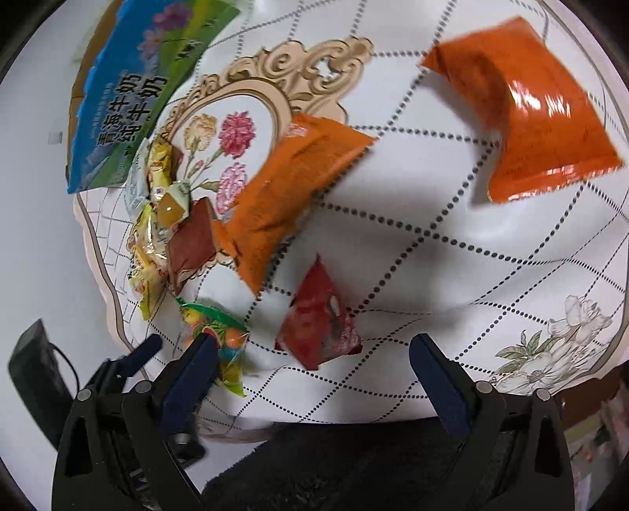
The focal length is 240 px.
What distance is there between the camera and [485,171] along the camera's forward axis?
84 millimetres

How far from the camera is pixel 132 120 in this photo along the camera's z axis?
20.1cm

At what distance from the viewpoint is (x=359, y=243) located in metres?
0.12

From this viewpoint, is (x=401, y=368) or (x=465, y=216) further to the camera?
(x=401, y=368)

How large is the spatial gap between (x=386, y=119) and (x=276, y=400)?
0.25 meters

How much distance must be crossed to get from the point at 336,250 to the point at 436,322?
0.09 metres

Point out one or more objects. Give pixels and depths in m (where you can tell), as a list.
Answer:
- gumball bag (224,346): 0.167 m
- red snack packet (319,322): 0.123 m
- milk box (133,98)
- orange packets (291,189): 0.118 m

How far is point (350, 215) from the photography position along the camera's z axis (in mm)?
118

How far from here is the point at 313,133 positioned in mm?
110

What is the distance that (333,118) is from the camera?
4.87 inches

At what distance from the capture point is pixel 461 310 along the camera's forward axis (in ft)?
0.46

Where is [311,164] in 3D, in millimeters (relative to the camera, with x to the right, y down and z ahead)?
(0, -50, 113)

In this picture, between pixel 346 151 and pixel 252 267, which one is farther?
pixel 252 267

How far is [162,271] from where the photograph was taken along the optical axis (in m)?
0.23

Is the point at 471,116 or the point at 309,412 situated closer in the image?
the point at 471,116

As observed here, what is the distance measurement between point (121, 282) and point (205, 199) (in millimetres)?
262

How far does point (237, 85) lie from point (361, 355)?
0.810 feet

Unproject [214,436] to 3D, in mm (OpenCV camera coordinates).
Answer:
(-161, 279, 304)
